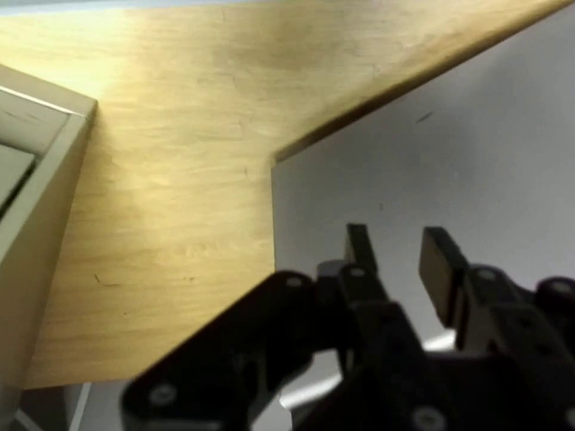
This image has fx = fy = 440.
- Please verify whether the lens is less than 5 centimetres from the surface at [261, 306]. Write 1 for yes and 0 for no.
- 0
- depth of the surface at [415, 391]
No need to be exact.
- ~7 centimetres
- Find the distance between the surface at [450, 408] and the camera. No need to be exact.
- ~7 centimetres
- Please tell me the depth of the surface at [247, 359] as seen from the camera. No need to be exact.
- ~10 centimetres
